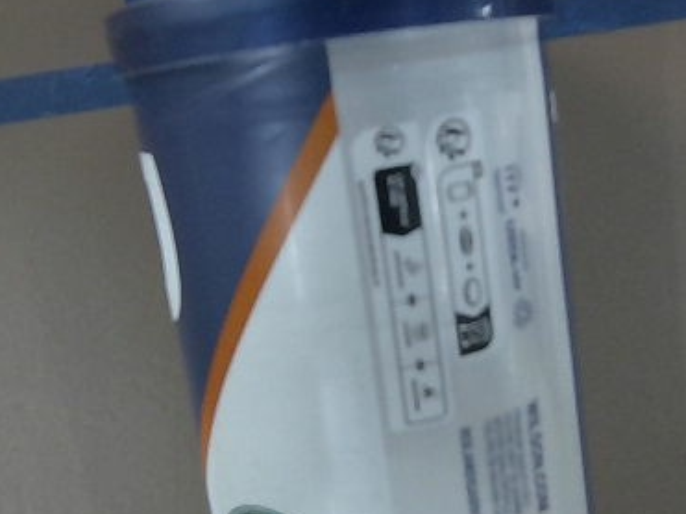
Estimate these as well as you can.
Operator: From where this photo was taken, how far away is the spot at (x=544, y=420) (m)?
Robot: 0.14 m
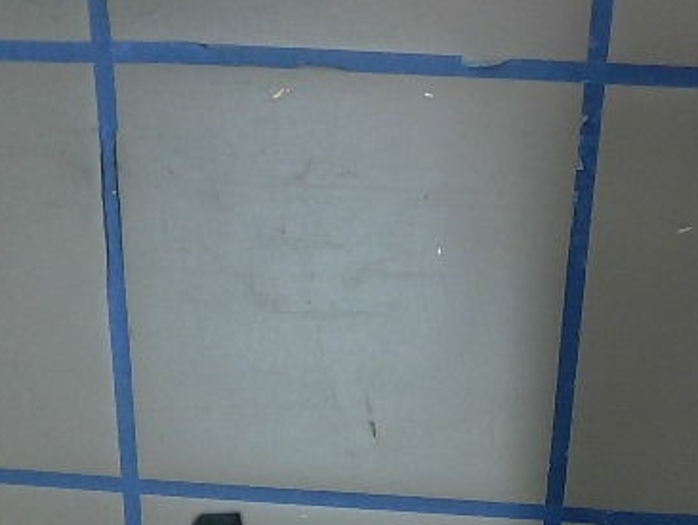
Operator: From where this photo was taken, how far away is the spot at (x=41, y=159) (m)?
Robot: 0.47 m
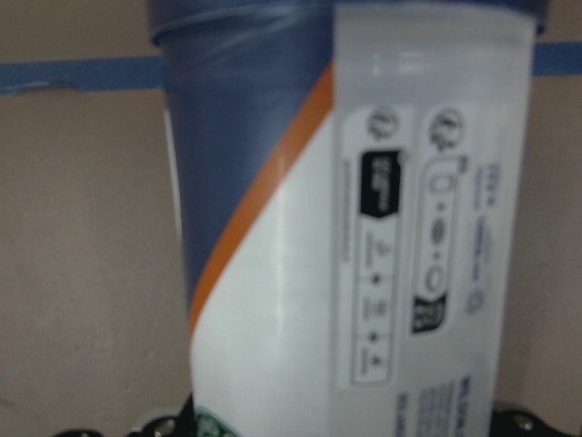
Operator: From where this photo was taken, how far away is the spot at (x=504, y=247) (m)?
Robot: 0.09 m
